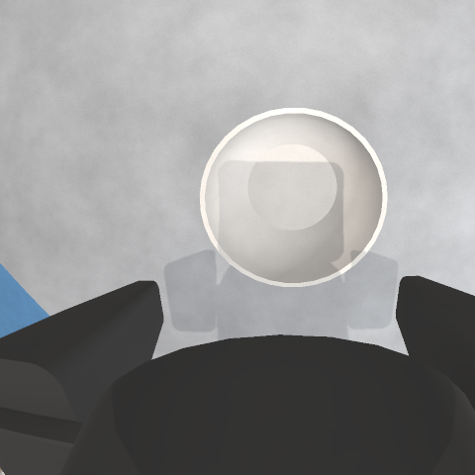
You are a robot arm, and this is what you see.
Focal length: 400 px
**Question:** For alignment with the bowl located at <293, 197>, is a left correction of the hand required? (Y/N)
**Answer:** N.

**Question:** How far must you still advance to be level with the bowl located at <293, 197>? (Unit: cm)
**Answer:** 14.7 cm.

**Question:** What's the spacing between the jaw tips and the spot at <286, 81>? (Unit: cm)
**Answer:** 16.3 cm.

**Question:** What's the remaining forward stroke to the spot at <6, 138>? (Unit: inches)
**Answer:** 5.9 in.

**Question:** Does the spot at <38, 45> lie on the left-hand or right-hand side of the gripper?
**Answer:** Left.

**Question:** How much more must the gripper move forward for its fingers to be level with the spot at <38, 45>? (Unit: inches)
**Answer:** 5.9 in.

